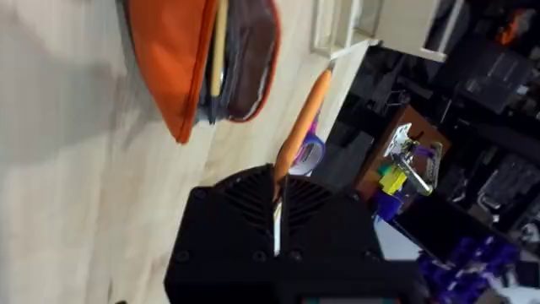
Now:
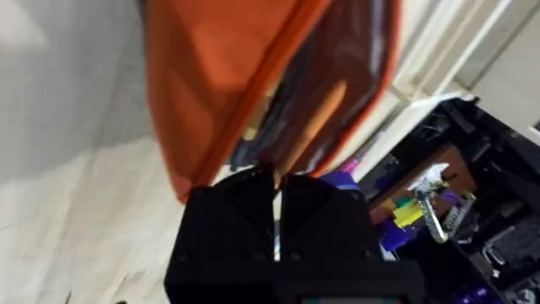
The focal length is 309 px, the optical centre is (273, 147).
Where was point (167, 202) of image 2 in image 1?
[172, 174]
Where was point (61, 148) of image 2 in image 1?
[87, 134]
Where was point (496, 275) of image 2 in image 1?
[496, 220]
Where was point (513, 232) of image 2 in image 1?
[497, 175]
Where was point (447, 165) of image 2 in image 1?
[410, 124]
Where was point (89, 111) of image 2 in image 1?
[102, 101]
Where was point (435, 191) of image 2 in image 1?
[407, 149]
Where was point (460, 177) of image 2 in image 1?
[427, 134]
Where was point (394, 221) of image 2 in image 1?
[383, 190]
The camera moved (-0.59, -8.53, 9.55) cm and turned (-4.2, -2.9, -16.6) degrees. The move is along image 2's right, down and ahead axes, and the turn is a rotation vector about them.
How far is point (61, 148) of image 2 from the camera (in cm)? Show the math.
Match in image 1: (87, 134)
Lens distortion: small
Corrected for the turn = (87, 134) rotated by (4.2, 2.9, 16.6) degrees = (120, 62)
Shift in y = 62 - 148 = -86 px
Pixels from centre = 62 - 147 = -85 px
Depth = (focal length · move down - pixels from centre · move ahead) / shift = (309 · (-8.53) - (-85) · 9.55) / (-86) = (-2635.77 - (-811.75)) / (-86) = -1824.02 / (-86) = 21.2 cm
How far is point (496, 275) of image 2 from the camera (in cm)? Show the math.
Match in image 1: (496, 220)
Lens distortion: small
Corrected for the turn = (496, 220) rotated by (4.2, 2.9, 16.6) degrees = (487, 262)
Shift in y = 262 - 275 = -13 px
Pixels from centre = 262 - 147 = 115 px
Depth = (focal length · move down - pixels from centre · move ahead) / shift = (309 · (-8.53) - 115 · 9.55) / (-13) = (-2635.77 - 1098.25) / (-13) = -3734.02 / (-13) = 287.2 cm
